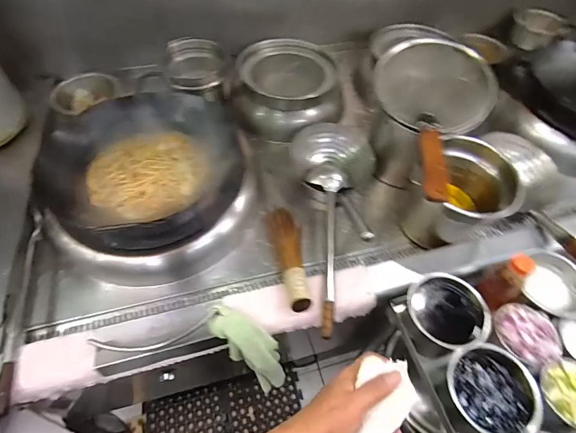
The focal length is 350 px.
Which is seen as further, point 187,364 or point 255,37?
point 255,37

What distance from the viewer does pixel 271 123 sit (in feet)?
3.628

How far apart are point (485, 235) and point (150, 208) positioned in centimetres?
87.3

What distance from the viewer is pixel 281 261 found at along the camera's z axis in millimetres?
820

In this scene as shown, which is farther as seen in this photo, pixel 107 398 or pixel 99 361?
pixel 107 398

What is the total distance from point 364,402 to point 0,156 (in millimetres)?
1206

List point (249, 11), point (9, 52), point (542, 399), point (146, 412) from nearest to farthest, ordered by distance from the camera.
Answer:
point (542, 399) < point (9, 52) < point (146, 412) < point (249, 11)

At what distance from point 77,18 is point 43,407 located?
1192 millimetres

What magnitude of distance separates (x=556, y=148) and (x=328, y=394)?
123.4cm

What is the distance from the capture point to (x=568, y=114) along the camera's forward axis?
1073 mm

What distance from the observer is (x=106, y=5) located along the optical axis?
1.191m

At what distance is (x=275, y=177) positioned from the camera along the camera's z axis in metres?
0.960

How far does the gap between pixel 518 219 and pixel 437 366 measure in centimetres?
49.8

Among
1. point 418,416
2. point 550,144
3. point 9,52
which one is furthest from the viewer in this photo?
point 550,144

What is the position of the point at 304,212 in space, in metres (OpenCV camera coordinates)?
(0.045, -0.012, 0.965)

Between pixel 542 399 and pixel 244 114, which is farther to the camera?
pixel 244 114

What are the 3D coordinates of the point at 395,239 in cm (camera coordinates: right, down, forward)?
(29.3, 6.2, 94.4)

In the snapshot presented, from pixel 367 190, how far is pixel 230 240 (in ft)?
1.443

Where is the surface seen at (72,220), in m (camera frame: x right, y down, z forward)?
(-0.447, 0.008, 0.717)

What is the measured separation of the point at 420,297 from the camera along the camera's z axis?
76.8 centimetres

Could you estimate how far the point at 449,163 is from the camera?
35.96 inches

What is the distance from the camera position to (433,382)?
2.317ft

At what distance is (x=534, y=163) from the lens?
103.1 cm
